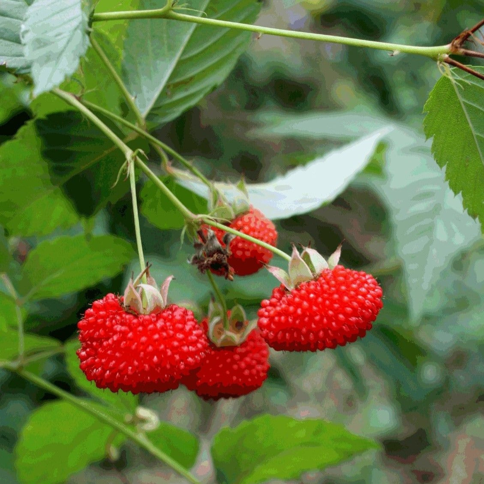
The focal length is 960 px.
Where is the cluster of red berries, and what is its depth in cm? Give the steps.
Location: (190, 345)
Endpoints: (82, 359), (377, 284)
Size in the image = √((377 - 82)² + (359 - 284)²) = 304 px
Real size ≈ 5.2 cm
Depth = focal length · real size / size in the image = 960 · 5.2 / 304 = 16.4 cm
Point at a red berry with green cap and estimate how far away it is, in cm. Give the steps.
Location: (318, 305)
Endpoints: (257, 321), (380, 287)
Size in the image = √((380 - 257)² + (321 - 287)²) = 128 px
Real size ≈ 2.2 cm
Depth = focal length · real size / size in the image = 960 · 2.2 / 128 = 16.5 cm
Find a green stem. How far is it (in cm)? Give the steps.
Location: (273, 31)
Endpoints: (94, 14), (447, 52)
Size in the image = √((447 - 94)² + (52 - 14)²) = 355 px
Real size ≈ 5.6 cm
Depth = focal length · real size / size in the image = 960 · 5.6 / 355 = 15.1 cm
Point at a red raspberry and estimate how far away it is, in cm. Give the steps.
Location: (139, 347)
Endpoints: (81, 345), (206, 349)
Size in the image = √((206 - 81)² + (349 - 345)²) = 125 px
Real size ≈ 2.0 cm
Depth = focal length · real size / size in the image = 960 · 2.0 / 125 = 15.4 cm
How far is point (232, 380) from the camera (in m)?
0.181
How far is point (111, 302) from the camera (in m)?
0.162
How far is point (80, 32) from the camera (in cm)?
14.0
